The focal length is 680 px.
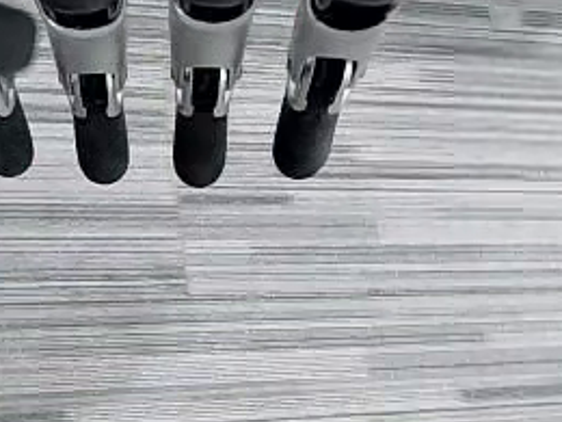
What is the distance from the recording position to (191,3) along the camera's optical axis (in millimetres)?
143

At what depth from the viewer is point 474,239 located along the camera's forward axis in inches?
32.18

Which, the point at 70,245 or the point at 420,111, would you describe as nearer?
the point at 70,245

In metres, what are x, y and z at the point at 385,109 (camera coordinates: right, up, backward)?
(0.116, 0.114, -0.867)

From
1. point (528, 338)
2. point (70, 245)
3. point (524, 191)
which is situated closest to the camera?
point (70, 245)

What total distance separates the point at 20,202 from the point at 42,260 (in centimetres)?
6.6

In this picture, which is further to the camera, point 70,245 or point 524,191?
point 524,191

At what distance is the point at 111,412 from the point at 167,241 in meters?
0.185

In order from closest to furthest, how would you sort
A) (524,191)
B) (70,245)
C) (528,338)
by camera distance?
(70,245)
(528,338)
(524,191)

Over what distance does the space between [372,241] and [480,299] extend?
0.426 ft

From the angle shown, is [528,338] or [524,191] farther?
[524,191]

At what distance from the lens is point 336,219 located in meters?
0.767

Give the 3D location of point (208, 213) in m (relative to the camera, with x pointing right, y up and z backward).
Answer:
(-0.075, -0.002, -0.716)

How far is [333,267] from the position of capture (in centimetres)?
73.7

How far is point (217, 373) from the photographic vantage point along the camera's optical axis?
634 mm

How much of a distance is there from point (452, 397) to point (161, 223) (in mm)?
340

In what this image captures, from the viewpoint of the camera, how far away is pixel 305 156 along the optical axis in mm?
183

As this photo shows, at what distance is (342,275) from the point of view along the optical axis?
73.6 cm

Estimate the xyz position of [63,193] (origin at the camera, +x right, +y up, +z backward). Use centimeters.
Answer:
(-21.5, 2.0, -66.6)

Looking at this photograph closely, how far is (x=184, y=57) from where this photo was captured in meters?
0.164

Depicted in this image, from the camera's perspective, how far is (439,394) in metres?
0.706

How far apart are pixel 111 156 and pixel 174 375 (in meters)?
0.461

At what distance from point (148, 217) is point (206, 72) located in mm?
535
